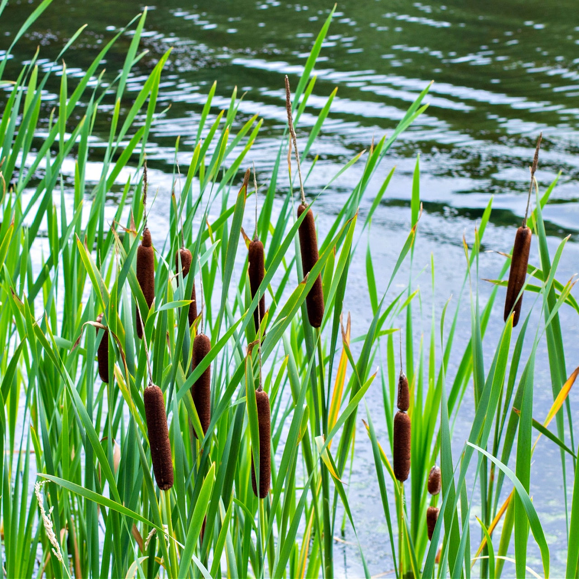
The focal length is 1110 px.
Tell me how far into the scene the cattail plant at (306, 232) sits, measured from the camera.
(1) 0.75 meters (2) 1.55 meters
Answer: 2
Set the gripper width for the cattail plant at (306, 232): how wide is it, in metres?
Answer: 0.02 meters.
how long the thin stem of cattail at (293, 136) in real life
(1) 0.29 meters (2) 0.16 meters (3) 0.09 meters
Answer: 2
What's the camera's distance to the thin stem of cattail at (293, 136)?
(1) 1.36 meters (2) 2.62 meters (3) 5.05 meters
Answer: 1
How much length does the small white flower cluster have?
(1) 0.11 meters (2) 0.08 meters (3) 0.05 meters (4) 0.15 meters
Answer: 1
